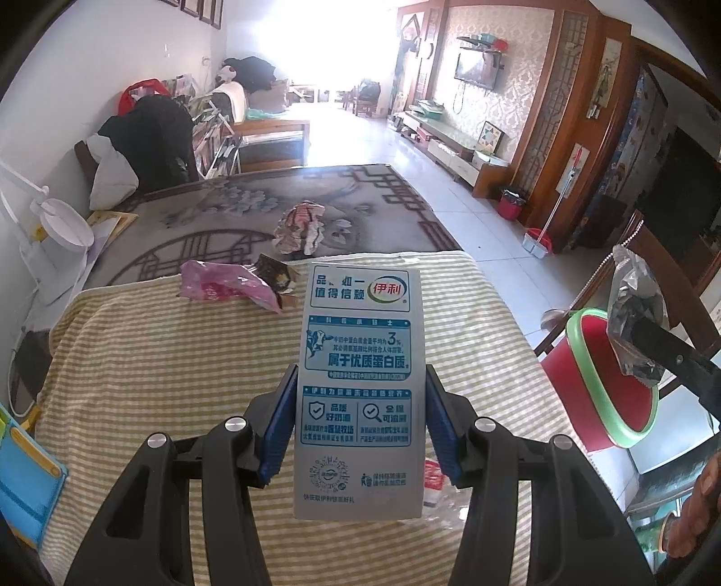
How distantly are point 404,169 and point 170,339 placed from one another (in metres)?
2.740

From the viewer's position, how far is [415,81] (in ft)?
10.286

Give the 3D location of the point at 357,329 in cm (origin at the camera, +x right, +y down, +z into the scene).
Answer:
(-0.2, 1.0, 11.0)

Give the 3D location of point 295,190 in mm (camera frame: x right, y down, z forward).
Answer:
(-137, -237, 535)

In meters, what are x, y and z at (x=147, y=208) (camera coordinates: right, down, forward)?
(-0.487, -0.217, 0.465)

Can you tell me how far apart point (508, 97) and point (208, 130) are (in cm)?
265.2

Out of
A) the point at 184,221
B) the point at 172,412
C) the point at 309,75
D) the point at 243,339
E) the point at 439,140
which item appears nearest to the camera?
the point at 172,412

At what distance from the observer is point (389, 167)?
0.661 m

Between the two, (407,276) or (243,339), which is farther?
(243,339)

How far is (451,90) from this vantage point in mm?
2601

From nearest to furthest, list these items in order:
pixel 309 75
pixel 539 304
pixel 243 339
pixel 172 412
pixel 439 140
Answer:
pixel 172 412 → pixel 243 339 → pixel 539 304 → pixel 439 140 → pixel 309 75

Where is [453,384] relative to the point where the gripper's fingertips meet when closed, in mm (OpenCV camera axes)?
(106, 57, 165)

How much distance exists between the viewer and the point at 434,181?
2437 millimetres

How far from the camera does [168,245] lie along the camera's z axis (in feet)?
1.292

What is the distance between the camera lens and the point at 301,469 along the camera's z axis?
0.287 ft

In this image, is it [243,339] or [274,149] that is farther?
[274,149]

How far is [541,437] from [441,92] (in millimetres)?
4013

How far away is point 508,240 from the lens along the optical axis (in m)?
1.935

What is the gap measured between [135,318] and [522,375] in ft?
1.734

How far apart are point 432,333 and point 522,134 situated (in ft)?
8.450

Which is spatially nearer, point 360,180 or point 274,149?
point 360,180

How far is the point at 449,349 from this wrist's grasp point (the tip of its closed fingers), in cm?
22.5

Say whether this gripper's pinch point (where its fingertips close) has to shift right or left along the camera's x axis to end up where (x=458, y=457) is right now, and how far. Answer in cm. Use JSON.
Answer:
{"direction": "right", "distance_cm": 2.8}

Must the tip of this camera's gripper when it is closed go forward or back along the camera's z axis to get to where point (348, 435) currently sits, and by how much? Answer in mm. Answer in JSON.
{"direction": "back", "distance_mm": 37}

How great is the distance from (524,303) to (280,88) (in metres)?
3.311

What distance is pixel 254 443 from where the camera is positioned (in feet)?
0.230

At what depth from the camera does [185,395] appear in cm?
24.5
